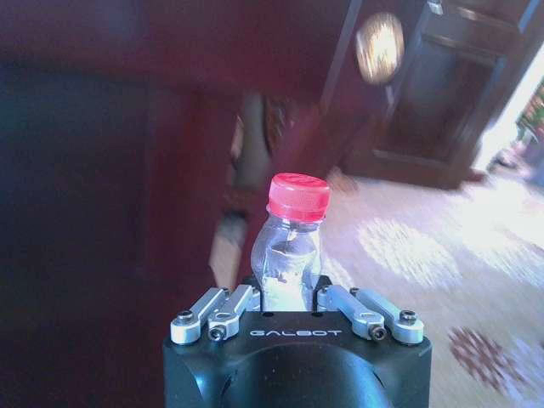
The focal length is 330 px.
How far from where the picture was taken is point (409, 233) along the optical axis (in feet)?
4.935

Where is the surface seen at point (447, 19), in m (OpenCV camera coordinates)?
(0.869, -0.907, 1.599)

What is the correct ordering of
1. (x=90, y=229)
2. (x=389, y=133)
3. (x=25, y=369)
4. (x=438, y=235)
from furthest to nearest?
(x=389, y=133)
(x=438, y=235)
(x=90, y=229)
(x=25, y=369)

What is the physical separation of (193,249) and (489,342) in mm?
948

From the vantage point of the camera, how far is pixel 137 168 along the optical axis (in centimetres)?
70.3

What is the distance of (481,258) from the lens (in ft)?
4.803

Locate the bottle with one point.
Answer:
(289, 254)

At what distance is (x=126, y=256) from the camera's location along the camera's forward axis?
31.60 inches

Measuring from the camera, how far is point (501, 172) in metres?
2.863

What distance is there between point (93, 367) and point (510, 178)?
3197 millimetres

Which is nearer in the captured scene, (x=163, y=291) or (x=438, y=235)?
(x=163, y=291)

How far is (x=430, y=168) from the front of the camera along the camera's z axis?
2018mm

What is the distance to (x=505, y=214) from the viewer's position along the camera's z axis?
200.2 cm

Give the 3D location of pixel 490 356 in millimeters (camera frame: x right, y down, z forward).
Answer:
(654, 445, 973)

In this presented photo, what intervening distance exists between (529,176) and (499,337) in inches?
100.57

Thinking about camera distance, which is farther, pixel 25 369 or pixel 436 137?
pixel 436 137

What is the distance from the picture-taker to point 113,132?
64.2cm

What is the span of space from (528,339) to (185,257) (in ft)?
3.697
